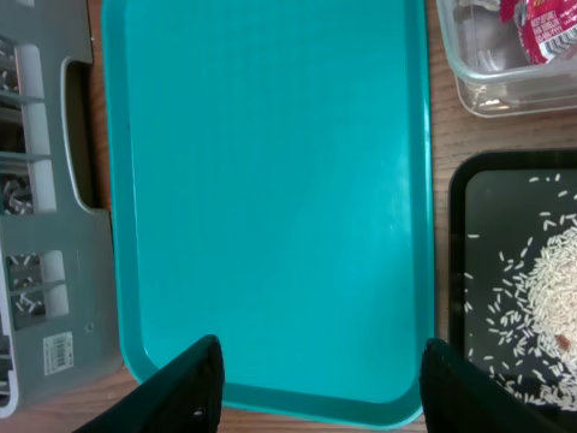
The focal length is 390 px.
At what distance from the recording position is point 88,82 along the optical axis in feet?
1.398

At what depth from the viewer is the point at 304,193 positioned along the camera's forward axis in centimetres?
32.6

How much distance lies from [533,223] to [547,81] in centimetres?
9.6

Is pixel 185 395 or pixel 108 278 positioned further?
pixel 108 278

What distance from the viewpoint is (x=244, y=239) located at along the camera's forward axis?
352 millimetres

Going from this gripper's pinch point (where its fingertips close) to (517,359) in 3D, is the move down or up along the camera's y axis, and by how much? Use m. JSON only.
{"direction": "down", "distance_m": 0.067}

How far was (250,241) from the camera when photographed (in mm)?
350

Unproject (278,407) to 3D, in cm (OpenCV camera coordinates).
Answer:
(-0.8, 16.4, 33.6)

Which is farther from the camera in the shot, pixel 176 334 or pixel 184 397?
pixel 176 334

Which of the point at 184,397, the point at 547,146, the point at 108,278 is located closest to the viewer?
the point at 184,397

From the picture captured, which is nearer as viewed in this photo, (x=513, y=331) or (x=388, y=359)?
(x=513, y=331)

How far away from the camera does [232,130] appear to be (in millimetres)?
352

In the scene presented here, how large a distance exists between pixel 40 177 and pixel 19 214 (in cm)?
3.9

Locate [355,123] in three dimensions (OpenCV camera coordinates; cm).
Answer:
(5.3, -7.4, 30.5)

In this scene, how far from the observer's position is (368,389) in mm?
312

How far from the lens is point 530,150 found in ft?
0.834

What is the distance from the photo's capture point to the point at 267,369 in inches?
13.77

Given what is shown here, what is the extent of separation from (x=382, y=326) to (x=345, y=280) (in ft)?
0.151

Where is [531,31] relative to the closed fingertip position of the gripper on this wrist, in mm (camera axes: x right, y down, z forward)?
(130, -139, 113)

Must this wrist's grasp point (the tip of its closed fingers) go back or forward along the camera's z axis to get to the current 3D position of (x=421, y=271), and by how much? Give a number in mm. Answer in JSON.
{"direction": "forward", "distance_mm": 192}

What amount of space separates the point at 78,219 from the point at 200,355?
1.182 feet

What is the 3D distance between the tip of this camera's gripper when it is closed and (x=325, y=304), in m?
0.233

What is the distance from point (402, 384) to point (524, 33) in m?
0.256

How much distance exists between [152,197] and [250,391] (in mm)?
206

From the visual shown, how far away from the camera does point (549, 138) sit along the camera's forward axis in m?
0.249

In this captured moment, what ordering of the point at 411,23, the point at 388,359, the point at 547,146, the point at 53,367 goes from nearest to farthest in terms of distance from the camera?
the point at 547,146 → the point at 411,23 → the point at 388,359 → the point at 53,367

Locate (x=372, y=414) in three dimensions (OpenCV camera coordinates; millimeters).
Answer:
(67, 157, 305)
